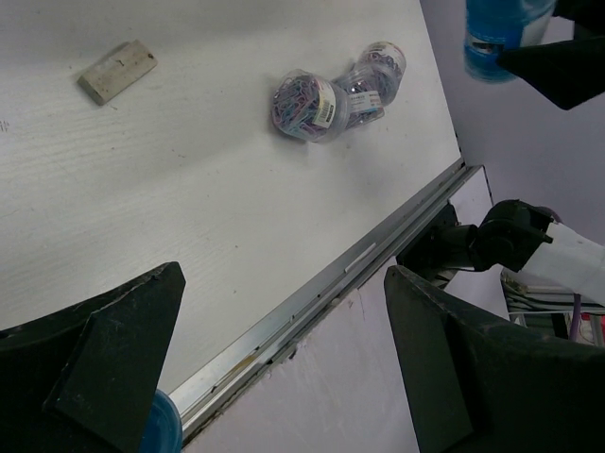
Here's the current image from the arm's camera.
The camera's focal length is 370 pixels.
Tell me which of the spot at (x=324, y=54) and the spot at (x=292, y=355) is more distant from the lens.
The spot at (x=324, y=54).
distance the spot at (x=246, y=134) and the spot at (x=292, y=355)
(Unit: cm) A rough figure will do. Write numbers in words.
Twenty-one centimetres.
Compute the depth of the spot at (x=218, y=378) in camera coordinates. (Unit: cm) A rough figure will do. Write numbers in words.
Thirty centimetres.
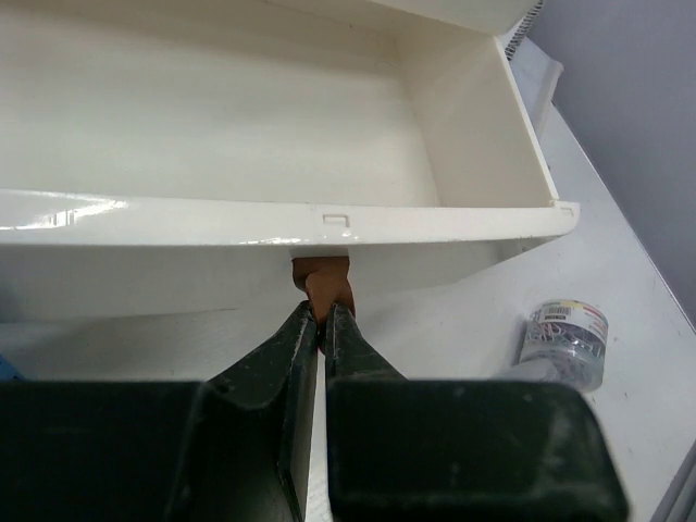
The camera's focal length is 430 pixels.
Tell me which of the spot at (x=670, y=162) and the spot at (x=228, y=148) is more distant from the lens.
The spot at (x=670, y=162).
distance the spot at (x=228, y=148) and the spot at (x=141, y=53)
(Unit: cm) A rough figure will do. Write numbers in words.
Six centimetres.
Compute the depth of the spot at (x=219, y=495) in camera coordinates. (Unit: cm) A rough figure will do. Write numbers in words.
Four centimetres.
